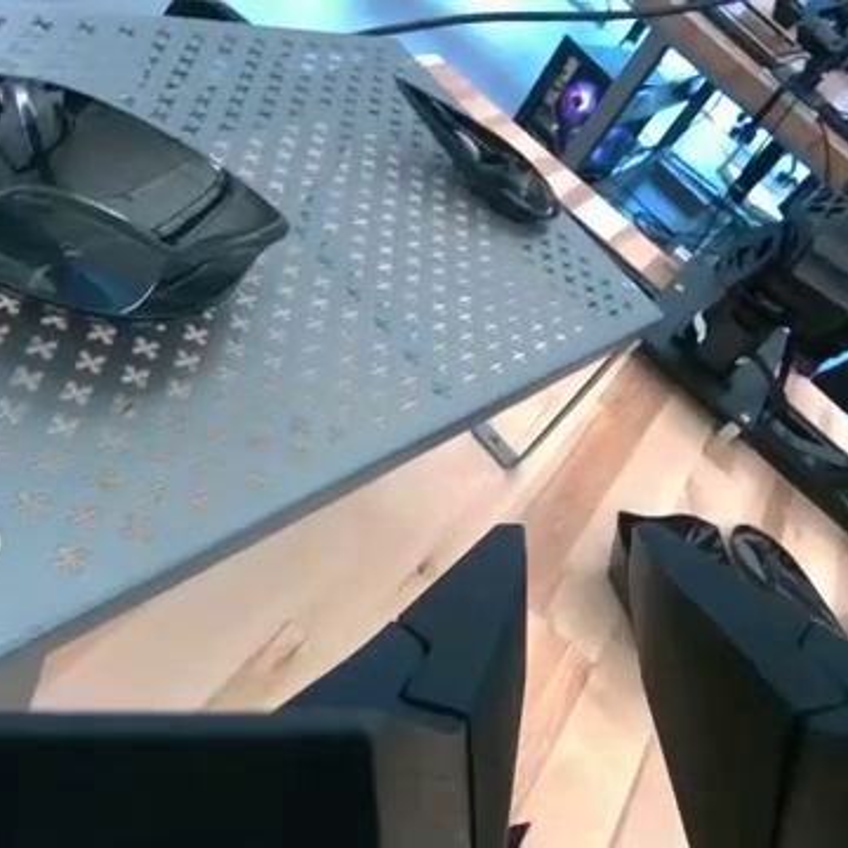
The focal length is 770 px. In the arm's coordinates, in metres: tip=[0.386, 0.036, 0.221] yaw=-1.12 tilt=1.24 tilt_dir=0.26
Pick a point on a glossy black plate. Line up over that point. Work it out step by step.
Glossy black plate: pixel (3, 168)
Spot straight below the gripper: (352, 804)
Error right in the picture: about -0.124 m
Error up in the picture: about 0.110 m
Picture right, in the arm's axes = (cos(yaw), sin(yaw)) = (cos(-1.12), sin(-1.12)) = (0.436, -0.900)
Picture up, in the arm's axes = (-sin(yaw), cos(yaw)) = (0.900, 0.436)
Move = error right * picture right + error up * picture up = -0.124 * (0.436, -0.900) + 0.110 * (0.900, 0.436) = (0.045, 0.160) m
Target = tip + move = (0.386, 0.036) + (0.045, 0.160) = (0.431, 0.196) m
Distance to move = sqrt(0.045^2 + 0.160^2) = 0.166 m
Lined up before moving (within 0.02 m)? 0.166 >= 0.02, so no
